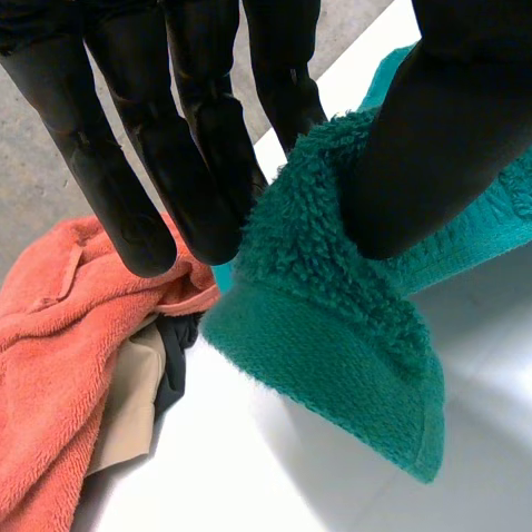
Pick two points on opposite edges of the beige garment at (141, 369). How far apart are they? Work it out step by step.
Real size ≈ 11.6 cm
Endpoints: (117, 464), (155, 315)
Size in the image = √((155 − 117)² + (464 − 315)²) = 154 px
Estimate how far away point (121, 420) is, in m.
0.295
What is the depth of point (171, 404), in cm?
31.0
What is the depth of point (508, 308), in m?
0.192
